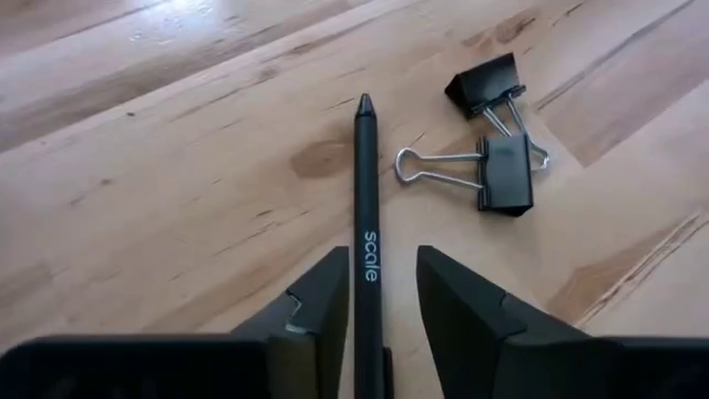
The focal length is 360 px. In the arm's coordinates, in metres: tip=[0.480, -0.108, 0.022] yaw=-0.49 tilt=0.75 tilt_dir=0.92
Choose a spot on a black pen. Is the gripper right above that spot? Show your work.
Black pen: pixel (367, 216)
Where the gripper would land: (374, 280)
Error right in the picture ~ -0.002 m
Error up in the picture ~ 0.024 m
Picture right, in the arm's axes = (cos(yaw), sin(yaw)) = (cos(-0.49), sin(-0.49)) = (0.882, -0.471)
Picture up, in the arm's axes = (-sin(yaw), cos(yaw)) = (0.471, 0.882)
Move = error right * picture right + error up * picture up = -0.002 * (0.882, -0.471) + 0.024 * (0.471, 0.882) = (0.010, 0.022) m
Target = tip + move = (0.480, -0.108) + (0.010, 0.022) = (0.490, -0.086) m
Length of the move = sqrt(0.010**2 + 0.022**2) = 0.024 m
Lined up (within 0.02 m)? 0.024 >= 0.02, so no
